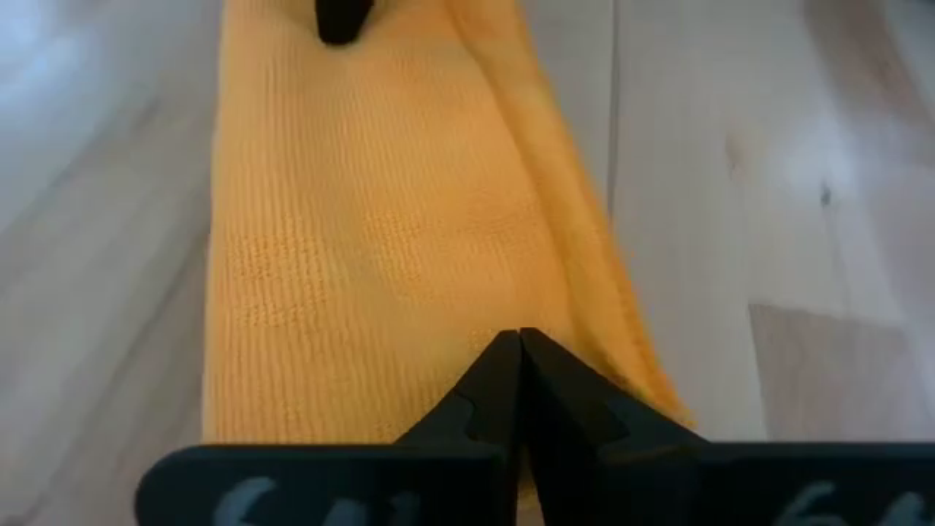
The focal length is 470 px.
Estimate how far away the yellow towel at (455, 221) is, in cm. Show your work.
Actual size ≈ 11.0 cm
Opposite edges: (212, 221), (605, 221)
Apparent size = 605 - 212 = 393 px
Distance = focal length * actual size / apparent size = 470 * 11.0 / 393 = 13.2 cm
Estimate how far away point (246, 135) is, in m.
0.142
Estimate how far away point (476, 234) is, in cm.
13.3
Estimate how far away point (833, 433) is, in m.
0.120
